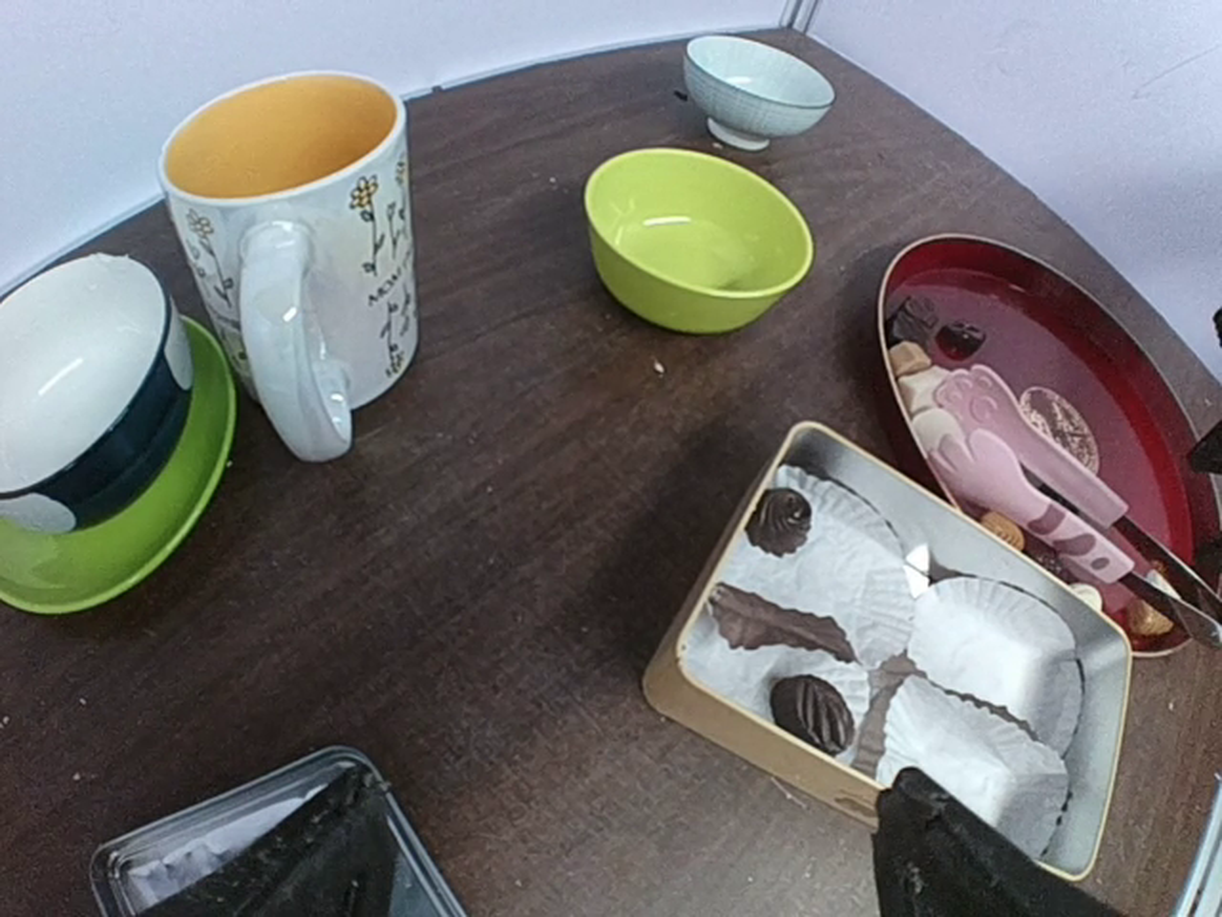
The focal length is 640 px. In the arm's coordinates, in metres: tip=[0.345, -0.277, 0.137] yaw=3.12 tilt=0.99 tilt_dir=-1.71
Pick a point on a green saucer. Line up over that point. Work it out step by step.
Green saucer: pixel (111, 558)
Going straight down, the gripper lands at: (568, 823)
Gap right in the image: about -0.192 m
Gap up in the image: about 0.073 m
Image right, in the arm's axes = (cos(yaw), sin(yaw)) = (cos(3.12), sin(3.12)) = (-1.000, 0.022)
Image up, in the arm's axes = (-sin(yaw), cos(yaw)) = (-0.022, -1.000)
Move = gap right * image right + gap up * image up = -0.192 * (-1.000, 0.022) + 0.073 * (-0.022, -1.000) = (0.190, -0.077) m
Target = tip + move = (0.345, -0.277) + (0.190, -0.077) = (0.535, -0.354) m
Distance to move = sqrt(0.190^2 + (-0.077)^2) = 0.205 m
Lined up before moving (within 0.02 m)? 0.205 >= 0.02, so no
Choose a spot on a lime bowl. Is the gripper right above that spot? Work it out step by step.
Lime bowl: pixel (697, 243)
Going straight down, the gripper lands at: (568, 823)
Gap right in the image: about 0.054 m
Gap up in the image: about 0.282 m
Image right, in the arm's axes = (cos(yaw), sin(yaw)) = (cos(3.12), sin(3.12)) = (-1.000, 0.022)
Image up, in the arm's axes = (-sin(yaw), cos(yaw)) = (-0.022, -1.000)
Move = gap right * image right + gap up * image up = 0.054 * (-1.000, 0.022) + 0.282 * (-0.022, -1.000) = (-0.060, -0.281) m
Target = tip + move = (0.345, -0.277) + (-0.060, -0.281) = (0.285, -0.558) m
Distance to move = sqrt((-0.060)^2 + (-0.281)^2) = 0.287 m
Lined up (within 0.02 m)? 0.287 >= 0.02, so no
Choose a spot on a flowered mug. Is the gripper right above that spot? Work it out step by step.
Flowered mug: pixel (287, 172)
Going straight down, the gripper lands at: (568, 823)
Gap right in the image: about -0.131 m
Gap up in the image: about 0.206 m
Image right, in the arm's axes = (cos(yaw), sin(yaw)) = (cos(3.12), sin(3.12)) = (-1.000, 0.022)
Image up, in the arm's axes = (-sin(yaw), cos(yaw)) = (-0.022, -1.000)
Move = gap right * image right + gap up * image up = -0.131 * (-1.000, 0.022) + 0.206 * (-0.022, -1.000) = (0.126, -0.209) m
Target = tip + move = (0.345, -0.277) + (0.126, -0.209) = (0.471, -0.486) m
Distance to move = sqrt(0.126^2 + (-0.209)^2) = 0.244 m
Lined up (within 0.02 m)? 0.244 >= 0.02, so no
